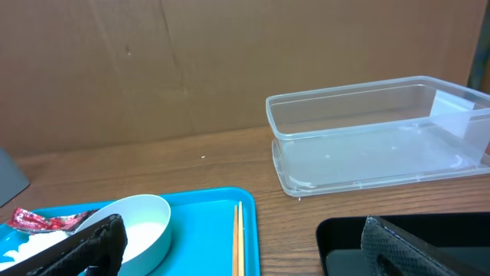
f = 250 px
- the black tray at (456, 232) gripper-relative location (meters): right 0.221, then down 0.125, then forward 0.121
- fingertips to the red wrapper (meters): 0.432
- the bowl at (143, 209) left or right of hand: left
- jaw tips to the bowl forward along the gripper's pointing direction (meters): 0.208
